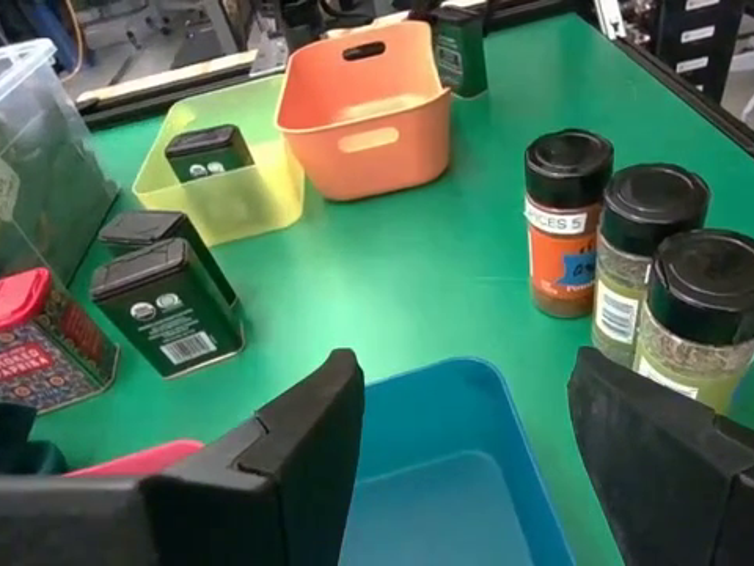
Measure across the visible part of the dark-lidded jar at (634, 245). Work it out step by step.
Physical size ~ 9.6 cm
Edges: (592, 328), (675, 166)
Size in pixels = sqrt((675 - 592)**2 + (328 - 166)**2) = 182 px
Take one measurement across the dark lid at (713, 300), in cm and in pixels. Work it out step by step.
Physical size ~ 4.6 cm
Edges: (704, 344), (728, 231)
Size in pixels = sqrt((728 - 704)**2 + (344 - 231)**2) = 116 px
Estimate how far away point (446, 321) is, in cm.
34.1
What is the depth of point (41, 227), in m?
0.428
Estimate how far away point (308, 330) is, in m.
0.357
